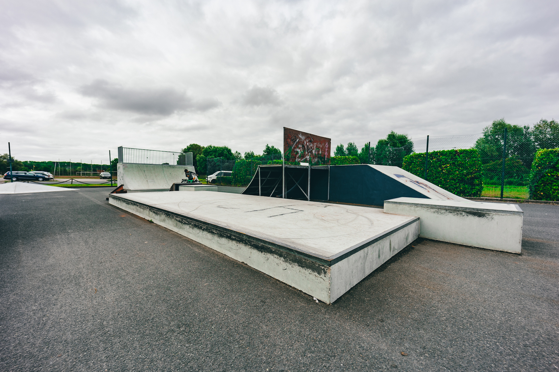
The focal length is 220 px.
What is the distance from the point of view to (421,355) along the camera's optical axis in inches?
59.7

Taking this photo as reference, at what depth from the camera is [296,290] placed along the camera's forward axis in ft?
7.75

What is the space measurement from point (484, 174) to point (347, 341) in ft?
43.6

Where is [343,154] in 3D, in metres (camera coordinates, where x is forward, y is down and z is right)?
(63.50, -9.03, 18.49)

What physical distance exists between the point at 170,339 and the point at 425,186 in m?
8.43

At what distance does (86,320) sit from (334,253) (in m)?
2.24

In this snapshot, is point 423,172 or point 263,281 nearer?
point 263,281

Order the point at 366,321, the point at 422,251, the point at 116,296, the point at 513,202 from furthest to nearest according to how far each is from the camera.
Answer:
1. the point at 513,202
2. the point at 422,251
3. the point at 116,296
4. the point at 366,321

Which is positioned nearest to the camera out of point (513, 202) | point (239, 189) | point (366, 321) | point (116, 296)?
point (366, 321)

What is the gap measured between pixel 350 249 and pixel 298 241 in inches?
24.6

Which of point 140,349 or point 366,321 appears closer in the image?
point 140,349

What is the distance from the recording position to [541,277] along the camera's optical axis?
2684 millimetres

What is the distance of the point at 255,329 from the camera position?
5.82 ft

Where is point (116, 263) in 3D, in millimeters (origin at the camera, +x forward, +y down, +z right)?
(3080, 1084, -2285)

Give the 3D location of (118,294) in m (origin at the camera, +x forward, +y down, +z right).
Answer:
(2.27, 1.12, -1.66)

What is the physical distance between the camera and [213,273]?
2.76 metres

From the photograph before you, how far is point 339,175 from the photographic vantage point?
921cm

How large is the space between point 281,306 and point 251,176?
648 inches

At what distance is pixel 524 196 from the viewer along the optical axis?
9.95 m

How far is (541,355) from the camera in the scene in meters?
1.52

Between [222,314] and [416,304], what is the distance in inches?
72.7

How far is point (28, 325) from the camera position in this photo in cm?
179
